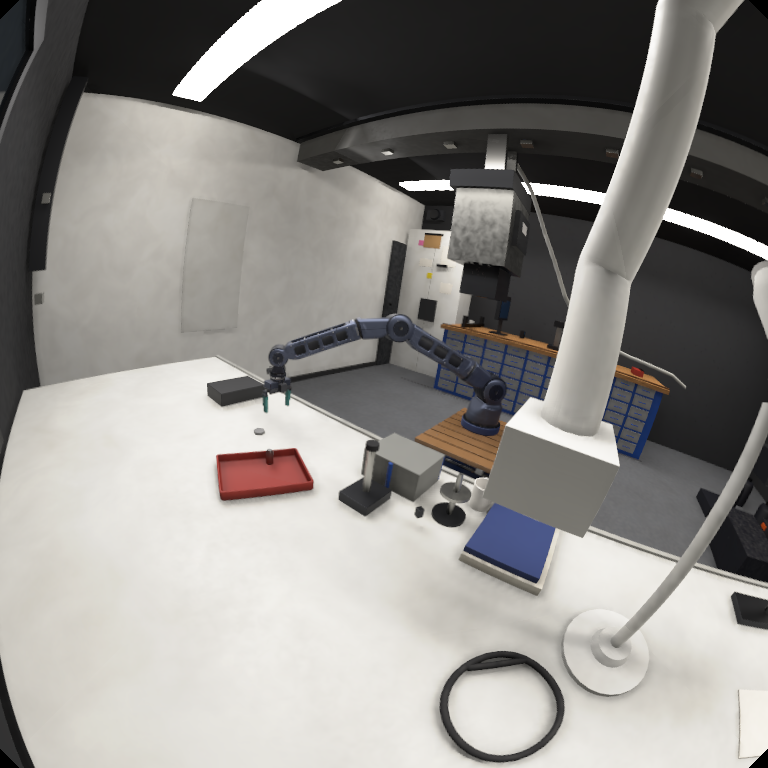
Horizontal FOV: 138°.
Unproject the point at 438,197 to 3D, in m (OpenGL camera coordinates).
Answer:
(0.952, 3.258, -4.871)

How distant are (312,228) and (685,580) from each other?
460.4cm

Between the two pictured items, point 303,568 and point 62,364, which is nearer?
point 303,568

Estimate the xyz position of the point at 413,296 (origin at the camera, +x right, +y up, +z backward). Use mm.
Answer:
(525, 1556, -5518)

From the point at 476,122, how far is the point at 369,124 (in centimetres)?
114.7

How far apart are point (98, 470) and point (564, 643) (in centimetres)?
143.6

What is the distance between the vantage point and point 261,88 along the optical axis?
5.832ft

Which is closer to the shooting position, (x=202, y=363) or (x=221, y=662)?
(x=221, y=662)

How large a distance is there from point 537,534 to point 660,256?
203.65 inches

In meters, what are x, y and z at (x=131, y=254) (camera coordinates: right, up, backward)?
(-2.333, 1.197, -2.129)

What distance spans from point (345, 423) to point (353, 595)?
894 mm

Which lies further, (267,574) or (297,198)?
(297,198)

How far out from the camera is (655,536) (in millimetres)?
1794

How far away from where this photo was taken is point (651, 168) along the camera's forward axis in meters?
0.28

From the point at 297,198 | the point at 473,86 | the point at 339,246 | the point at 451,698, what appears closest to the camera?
the point at 451,698

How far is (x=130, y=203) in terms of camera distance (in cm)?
192.3

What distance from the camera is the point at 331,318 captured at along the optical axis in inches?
180.84

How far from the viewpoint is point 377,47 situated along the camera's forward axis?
50.55 inches

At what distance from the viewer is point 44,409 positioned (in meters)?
0.94

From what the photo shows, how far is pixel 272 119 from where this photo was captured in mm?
2402

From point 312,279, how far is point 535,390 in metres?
3.35

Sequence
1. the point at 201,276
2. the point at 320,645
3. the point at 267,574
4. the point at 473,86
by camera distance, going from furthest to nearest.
the point at 201,276 > the point at 473,86 > the point at 267,574 > the point at 320,645

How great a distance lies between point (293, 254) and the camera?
3685 millimetres
